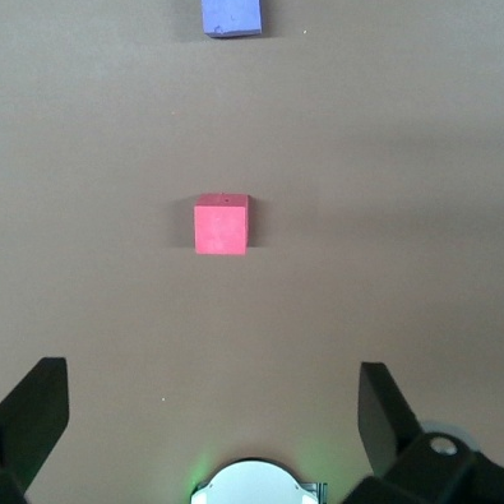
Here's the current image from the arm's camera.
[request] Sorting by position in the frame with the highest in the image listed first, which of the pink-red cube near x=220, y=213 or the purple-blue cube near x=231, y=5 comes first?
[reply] the purple-blue cube
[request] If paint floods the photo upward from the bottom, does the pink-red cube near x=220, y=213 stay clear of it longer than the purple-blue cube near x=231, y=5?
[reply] no
